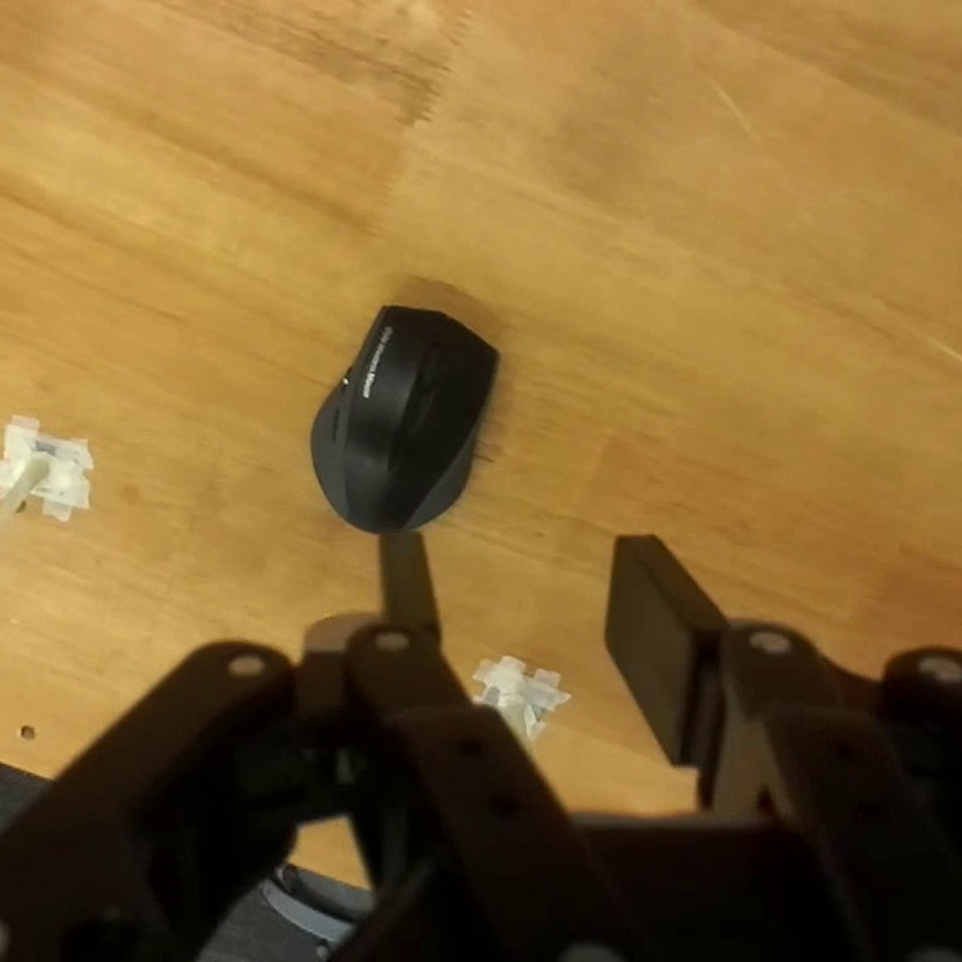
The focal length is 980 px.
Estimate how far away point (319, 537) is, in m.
0.457
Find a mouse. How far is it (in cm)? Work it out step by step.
Position in the image: (396, 425)
Edges: (347, 520), (465, 328)
Apparent size = √((465 - 347)² + (520 - 328)²) = 225 px
Actual size ≈ 9.6 cm
Depth = focal length × actual size / apparent size = 980 × 9.6 / 225 = 41.8 cm
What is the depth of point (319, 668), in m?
0.129
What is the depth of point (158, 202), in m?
0.401
